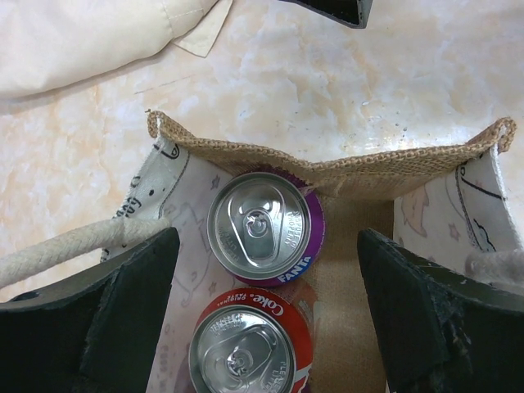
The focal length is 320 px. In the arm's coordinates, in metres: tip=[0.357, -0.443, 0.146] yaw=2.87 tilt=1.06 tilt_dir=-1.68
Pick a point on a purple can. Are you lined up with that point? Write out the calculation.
Purple can: pixel (266, 228)
Where the gripper would land if it went straight down: (272, 238)
Error right in the picture ≈ -0.003 m
Error up in the picture ≈ 0.006 m
Picture right, in the arm's axes = (cos(yaw), sin(yaw)) = (cos(2.87), sin(2.87)) = (-0.963, 0.268)
Picture up, in the arm's axes = (-sin(yaw), cos(yaw)) = (-0.268, -0.963)
Move = error right × picture right + error up × picture up = -0.003 × (-0.963, 0.268) + 0.006 × (-0.268, -0.963) = (0.001, -0.007) m
New position = tip + move = (0.357, -0.443) + (0.001, -0.007) = (0.358, -0.450) m
Distance to move = √(0.001² + (-0.007)²) = 0.007 m
Lined up (within 0.02 m)? 0.007 < 0.02, so yes
